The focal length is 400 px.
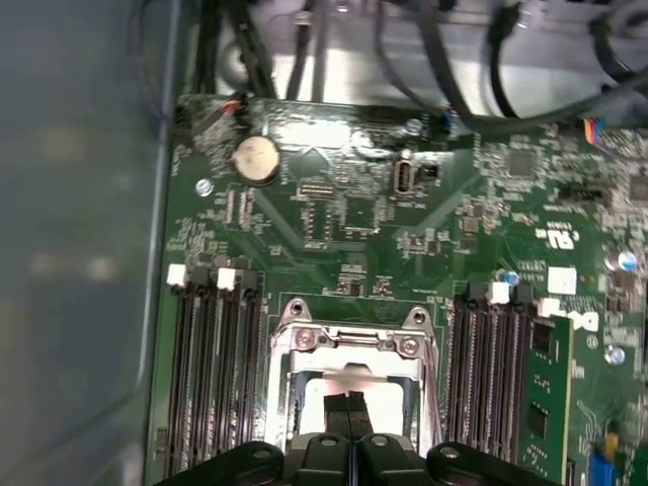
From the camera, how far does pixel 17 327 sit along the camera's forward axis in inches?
3.88

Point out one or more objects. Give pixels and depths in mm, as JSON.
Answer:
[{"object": "motherboard", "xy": [344, 213], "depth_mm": 185}, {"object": "cpu", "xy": [349, 381], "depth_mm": 174}]

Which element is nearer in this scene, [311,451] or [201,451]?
[311,451]

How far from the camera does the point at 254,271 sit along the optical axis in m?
0.166

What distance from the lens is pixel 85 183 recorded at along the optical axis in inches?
4.86

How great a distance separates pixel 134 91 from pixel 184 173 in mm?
43

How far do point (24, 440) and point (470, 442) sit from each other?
0.167 m

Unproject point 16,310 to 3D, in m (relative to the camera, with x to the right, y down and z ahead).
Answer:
(-0.075, 0.016, 0.098)

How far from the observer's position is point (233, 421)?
0.179m

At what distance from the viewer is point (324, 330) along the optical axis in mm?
178

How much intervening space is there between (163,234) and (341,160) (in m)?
0.088

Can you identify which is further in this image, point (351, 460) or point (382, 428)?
point (382, 428)

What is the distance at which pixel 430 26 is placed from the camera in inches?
4.99

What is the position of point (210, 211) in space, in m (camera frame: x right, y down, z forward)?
(-0.051, -0.016, 0.184)

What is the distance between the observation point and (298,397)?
178 millimetres

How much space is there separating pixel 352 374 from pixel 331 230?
64 millimetres

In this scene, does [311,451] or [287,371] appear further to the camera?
[287,371]

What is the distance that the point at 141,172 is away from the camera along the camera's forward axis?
0.161 meters
